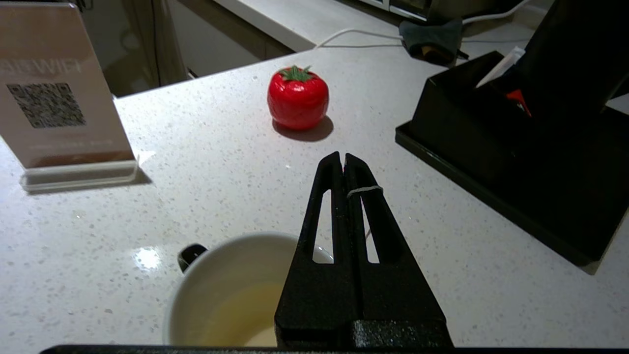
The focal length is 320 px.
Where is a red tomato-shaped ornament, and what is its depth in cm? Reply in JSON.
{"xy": [298, 99], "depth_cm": 36.8}
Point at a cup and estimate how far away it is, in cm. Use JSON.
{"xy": [223, 301], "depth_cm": 18.7}
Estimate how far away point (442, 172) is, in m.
0.377
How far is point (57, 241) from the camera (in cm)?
26.9
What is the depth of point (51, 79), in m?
0.260
